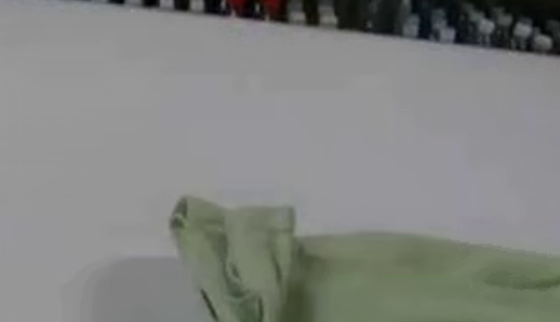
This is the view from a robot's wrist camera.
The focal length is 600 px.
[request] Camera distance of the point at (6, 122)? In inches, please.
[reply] 15.6 in
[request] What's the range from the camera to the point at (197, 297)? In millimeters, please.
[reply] 290 mm
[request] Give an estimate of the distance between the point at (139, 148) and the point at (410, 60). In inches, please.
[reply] 11.9 in
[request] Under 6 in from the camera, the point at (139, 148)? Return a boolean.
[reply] False
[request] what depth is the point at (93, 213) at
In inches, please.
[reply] 13.0 in
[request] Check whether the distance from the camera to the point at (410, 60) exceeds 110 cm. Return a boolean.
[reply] False
